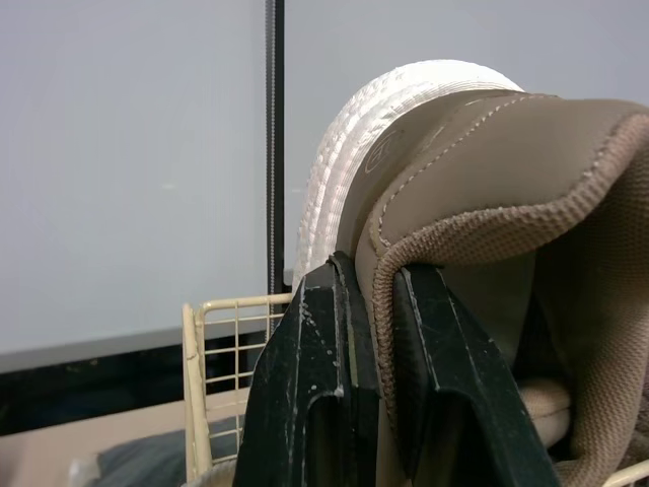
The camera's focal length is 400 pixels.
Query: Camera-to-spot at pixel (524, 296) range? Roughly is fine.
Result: around 4 inches
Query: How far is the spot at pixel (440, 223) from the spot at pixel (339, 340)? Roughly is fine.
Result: around 1 inch
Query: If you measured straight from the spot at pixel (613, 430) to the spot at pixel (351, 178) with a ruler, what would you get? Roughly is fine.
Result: around 3 inches
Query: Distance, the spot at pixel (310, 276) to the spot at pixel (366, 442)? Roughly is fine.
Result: around 1 inch
